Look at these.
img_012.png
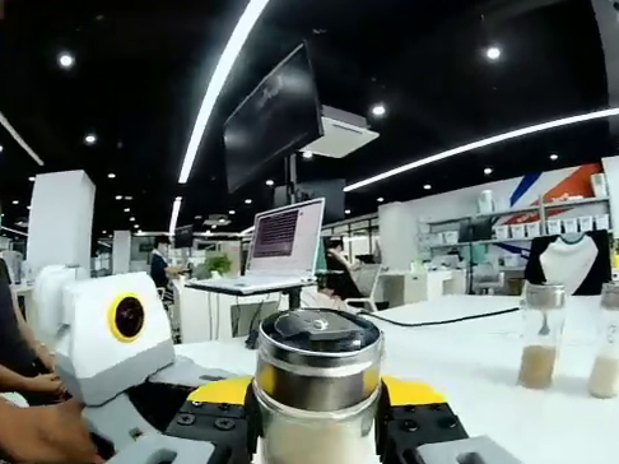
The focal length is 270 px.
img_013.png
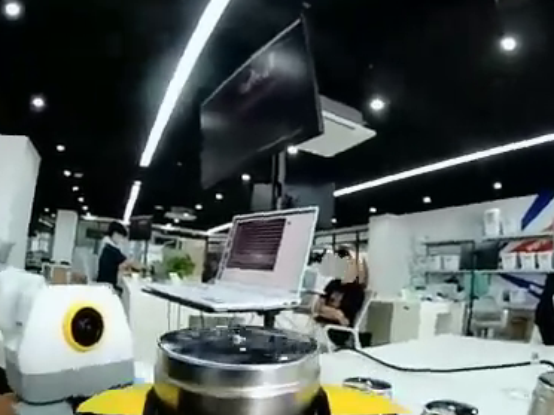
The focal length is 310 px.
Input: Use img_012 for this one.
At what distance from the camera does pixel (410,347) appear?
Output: 1.4 ft
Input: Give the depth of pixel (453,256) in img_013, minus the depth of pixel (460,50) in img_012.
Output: 9.1 ft
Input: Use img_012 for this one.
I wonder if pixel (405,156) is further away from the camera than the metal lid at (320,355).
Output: Yes
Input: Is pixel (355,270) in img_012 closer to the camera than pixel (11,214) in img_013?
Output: Yes
